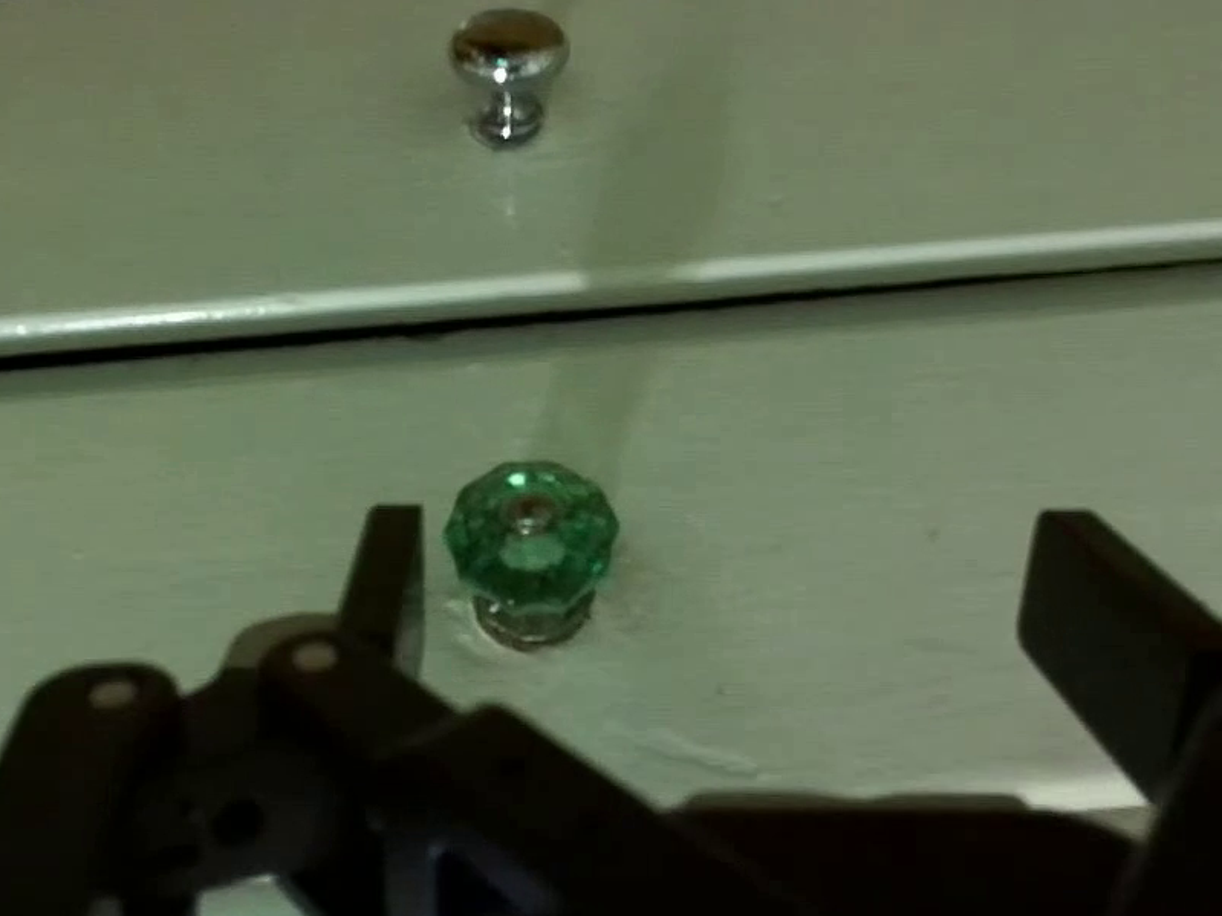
Input: Locate the chrome knob with one point.
Output: <508, 75>
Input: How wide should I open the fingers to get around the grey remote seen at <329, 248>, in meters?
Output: I don't see a grey remote.
